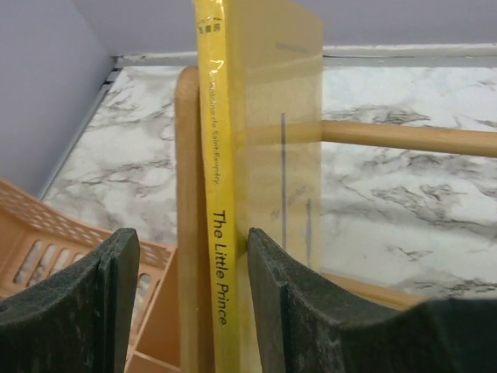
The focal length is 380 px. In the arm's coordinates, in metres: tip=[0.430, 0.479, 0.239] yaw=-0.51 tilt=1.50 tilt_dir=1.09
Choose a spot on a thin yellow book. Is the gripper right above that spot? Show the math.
Thin yellow book: at (261, 38)
Where the gripper would land: (292, 353)
Gap right in the image ≈ 0.041 m (as if seen from straight overhead; perspective puts the point's pixel left of the landing spot)
Gap up in the image ≈ 0.071 m
Image right, in the arm's axes = (cos(yaw), sin(yaw)) = (cos(-0.51), sin(-0.51)) = (0.873, -0.488)
Image up, in the arm's axes = (-sin(yaw), cos(yaw)) = (0.488, 0.873)
Move = gap right × image right + gap up × image up = 0.041 × (0.873, -0.488) + 0.071 × (0.488, 0.873) = (0.070, 0.042) m
New position = tip + move = (0.430, 0.479) + (0.070, 0.042) = (0.500, 0.521) m
Length of the move = √(0.070² + 0.042²) = 0.082 m
Lined up (within 0.02 m)? 0.082 ≥ 0.02, so no
